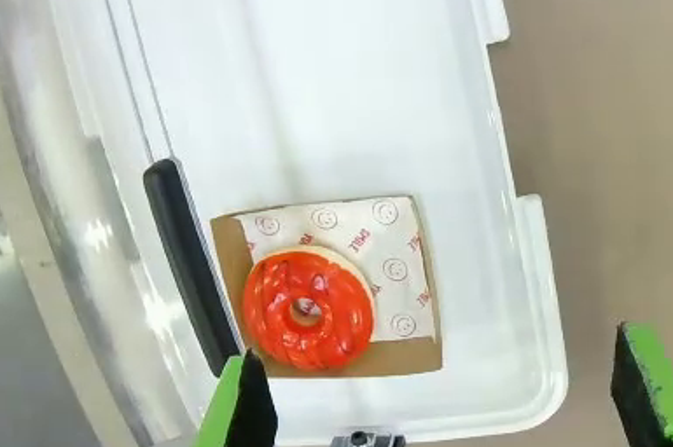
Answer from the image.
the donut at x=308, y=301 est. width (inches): 3.5
